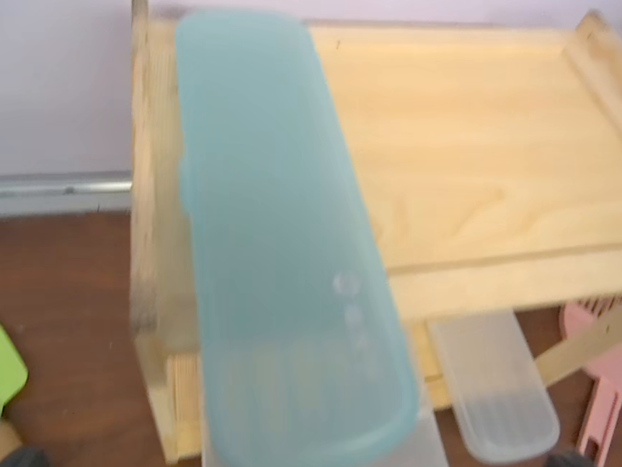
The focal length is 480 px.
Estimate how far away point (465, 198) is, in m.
0.224
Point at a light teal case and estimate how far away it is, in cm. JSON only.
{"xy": [310, 390], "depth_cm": 15.6}
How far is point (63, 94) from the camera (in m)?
0.400
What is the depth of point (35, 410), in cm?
34.7
